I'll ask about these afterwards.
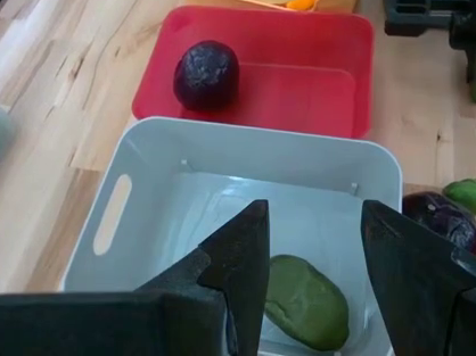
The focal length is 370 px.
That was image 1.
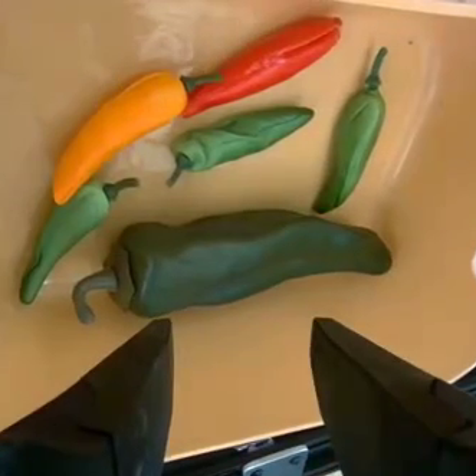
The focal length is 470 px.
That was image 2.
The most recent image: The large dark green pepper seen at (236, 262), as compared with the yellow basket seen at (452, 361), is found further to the left in the image.
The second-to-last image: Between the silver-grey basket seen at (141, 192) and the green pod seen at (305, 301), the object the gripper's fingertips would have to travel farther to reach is the silver-grey basket.
